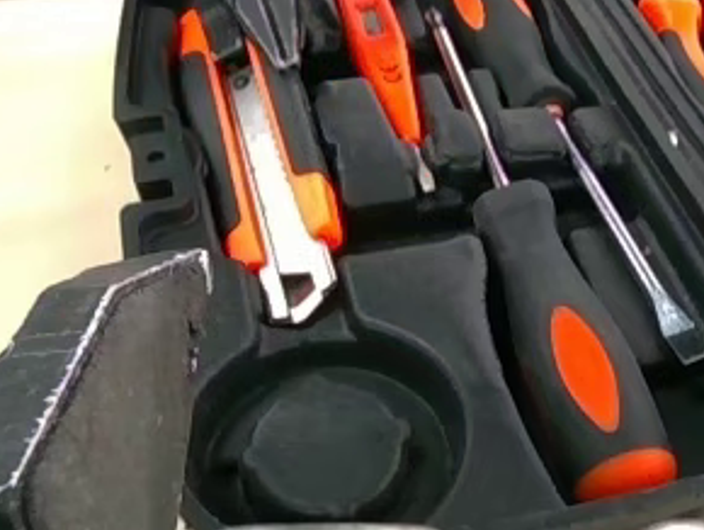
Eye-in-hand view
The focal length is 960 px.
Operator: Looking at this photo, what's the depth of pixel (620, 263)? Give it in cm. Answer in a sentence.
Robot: From the viewpoint of this photo, pixel (620, 263) is 24 cm away.
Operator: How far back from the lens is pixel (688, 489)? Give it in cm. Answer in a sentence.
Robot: Pixel (688, 489) sits 18 cm from the camera.
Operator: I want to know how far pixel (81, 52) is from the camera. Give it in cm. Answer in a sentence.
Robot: The camera is separated from pixel (81, 52) by 34 cm.
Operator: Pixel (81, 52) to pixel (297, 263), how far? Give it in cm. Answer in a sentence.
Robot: Measured in 3D, the distance from pixel (81, 52) to pixel (297, 263) is 15 cm.
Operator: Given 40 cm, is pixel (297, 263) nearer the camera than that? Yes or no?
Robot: yes
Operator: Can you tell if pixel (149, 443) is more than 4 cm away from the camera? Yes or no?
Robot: yes
